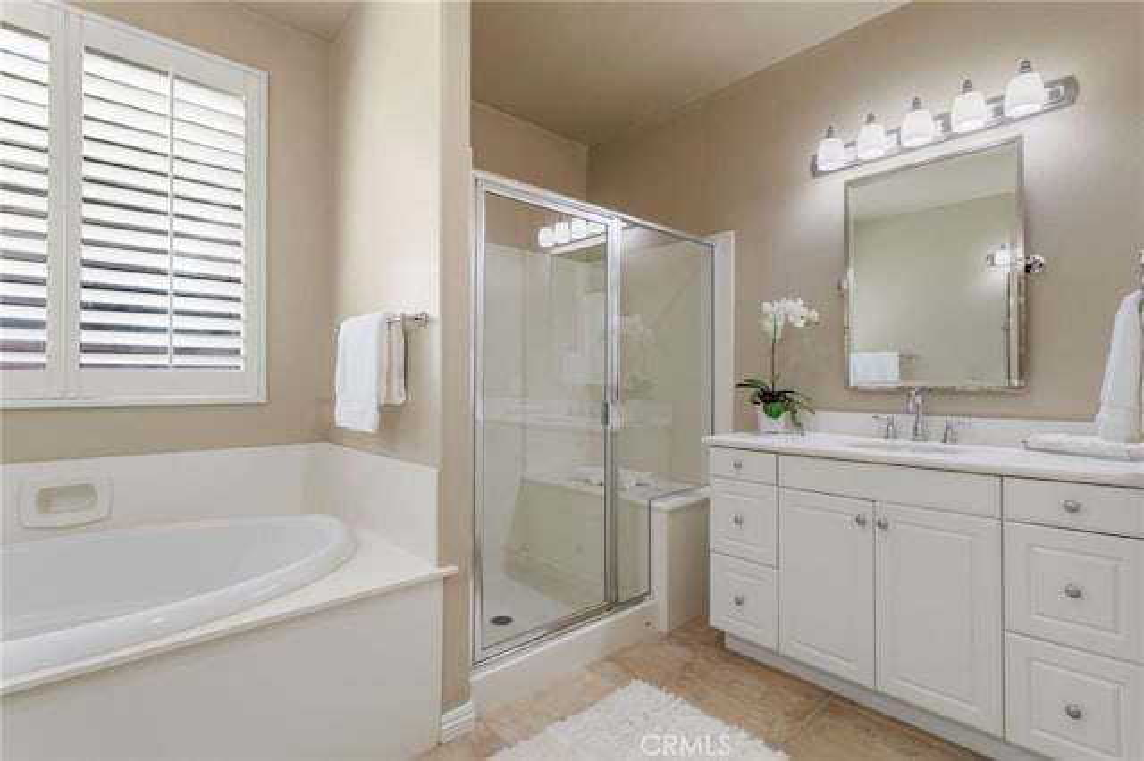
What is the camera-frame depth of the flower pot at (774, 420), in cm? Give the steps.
Edge pixels: (756, 415), (789, 415)
Physical span across the line of sight ≈ 14.2 cm
Span in the image = 789 - 756 = 33 px
Focal length ≈ 550 px
Depth = focal length * physical span / span in the image = 550 * 14.2 / 33 = 236.7 cm
